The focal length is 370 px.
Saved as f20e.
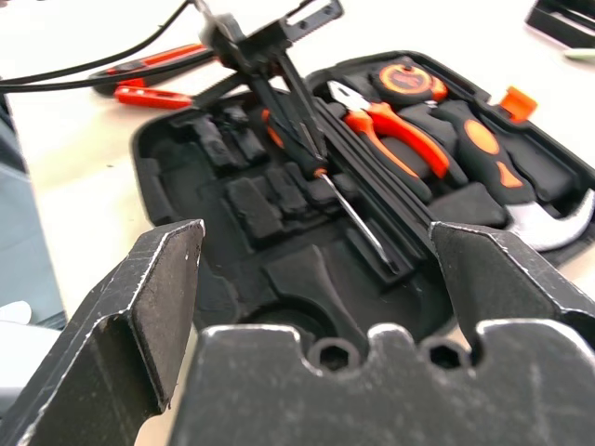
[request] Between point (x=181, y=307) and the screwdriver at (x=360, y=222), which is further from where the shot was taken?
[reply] the screwdriver at (x=360, y=222)
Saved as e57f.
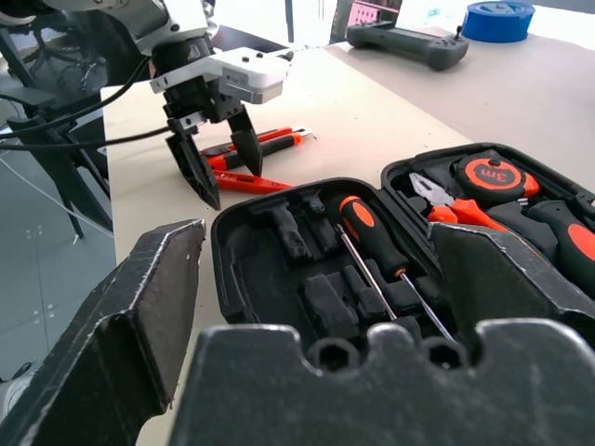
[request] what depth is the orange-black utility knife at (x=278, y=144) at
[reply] 41.2cm
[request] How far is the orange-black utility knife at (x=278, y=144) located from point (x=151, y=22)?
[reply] 17.7cm
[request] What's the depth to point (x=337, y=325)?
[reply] 22.3cm
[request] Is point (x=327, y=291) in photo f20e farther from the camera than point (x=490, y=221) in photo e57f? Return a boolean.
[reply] false
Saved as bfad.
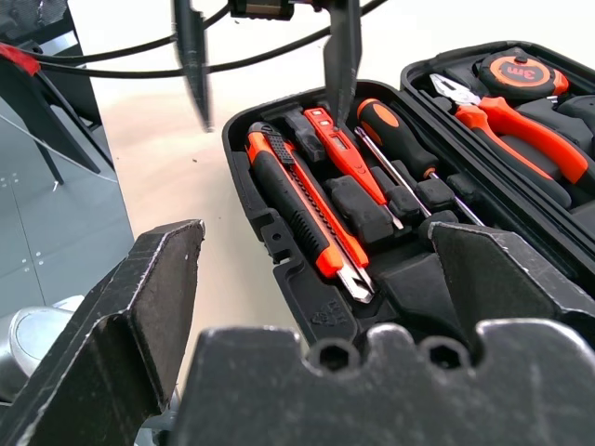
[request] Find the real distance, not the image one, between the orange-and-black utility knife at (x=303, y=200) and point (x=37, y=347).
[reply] 27.4cm
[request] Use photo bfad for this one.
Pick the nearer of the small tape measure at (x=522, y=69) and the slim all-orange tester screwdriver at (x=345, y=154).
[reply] the slim all-orange tester screwdriver
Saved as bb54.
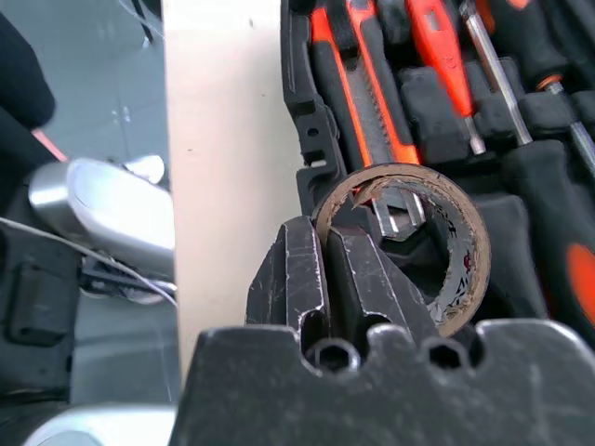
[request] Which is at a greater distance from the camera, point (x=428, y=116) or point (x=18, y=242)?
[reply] point (x=18, y=242)
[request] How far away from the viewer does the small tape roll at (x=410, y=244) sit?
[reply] 14.7cm
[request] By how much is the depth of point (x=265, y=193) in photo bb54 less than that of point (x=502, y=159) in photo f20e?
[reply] 8.3cm
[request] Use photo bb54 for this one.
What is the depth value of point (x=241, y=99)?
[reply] 21.8cm
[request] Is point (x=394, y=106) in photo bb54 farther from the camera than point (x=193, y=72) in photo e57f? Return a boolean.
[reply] false
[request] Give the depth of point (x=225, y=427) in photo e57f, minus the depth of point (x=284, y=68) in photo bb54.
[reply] -14.5cm
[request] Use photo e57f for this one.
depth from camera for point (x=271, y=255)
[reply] 29.0cm
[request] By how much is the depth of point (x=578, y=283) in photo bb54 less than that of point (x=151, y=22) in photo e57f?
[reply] 14.8cm
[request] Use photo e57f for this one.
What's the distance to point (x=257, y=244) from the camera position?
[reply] 29.9cm
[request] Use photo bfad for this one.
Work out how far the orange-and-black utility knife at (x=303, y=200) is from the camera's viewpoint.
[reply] 22.4cm
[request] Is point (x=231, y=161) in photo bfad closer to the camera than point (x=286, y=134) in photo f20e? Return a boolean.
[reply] true
